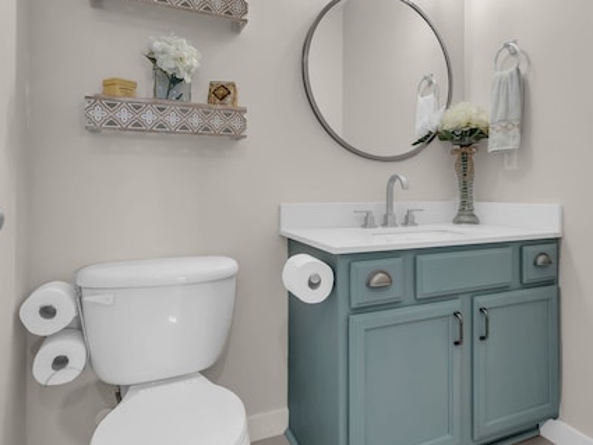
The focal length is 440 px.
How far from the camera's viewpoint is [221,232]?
1.73 metres

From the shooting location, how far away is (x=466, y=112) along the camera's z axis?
6.27ft

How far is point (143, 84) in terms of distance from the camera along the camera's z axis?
1.62 meters

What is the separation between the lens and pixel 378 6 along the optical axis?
195 cm

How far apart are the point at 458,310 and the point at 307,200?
75 centimetres

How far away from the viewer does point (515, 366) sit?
62.9 inches

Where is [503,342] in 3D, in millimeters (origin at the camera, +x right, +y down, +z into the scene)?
(770, 447, 1572)

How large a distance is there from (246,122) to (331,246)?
2.05ft

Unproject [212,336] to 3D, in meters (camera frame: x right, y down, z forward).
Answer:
(-0.27, 0.38, 1.50)

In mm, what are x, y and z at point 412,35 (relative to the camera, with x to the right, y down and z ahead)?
(556, -895, 2023)

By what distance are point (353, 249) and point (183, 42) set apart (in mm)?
911

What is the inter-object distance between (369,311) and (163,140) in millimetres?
955

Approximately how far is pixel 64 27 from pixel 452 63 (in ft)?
5.49

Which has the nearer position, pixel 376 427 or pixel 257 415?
pixel 376 427

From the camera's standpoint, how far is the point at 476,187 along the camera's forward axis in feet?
6.92

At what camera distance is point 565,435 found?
164 centimetres

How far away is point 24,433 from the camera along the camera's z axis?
154 cm

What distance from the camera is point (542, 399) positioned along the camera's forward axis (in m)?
1.65

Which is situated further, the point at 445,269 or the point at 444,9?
the point at 444,9

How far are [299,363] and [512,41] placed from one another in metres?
1.66
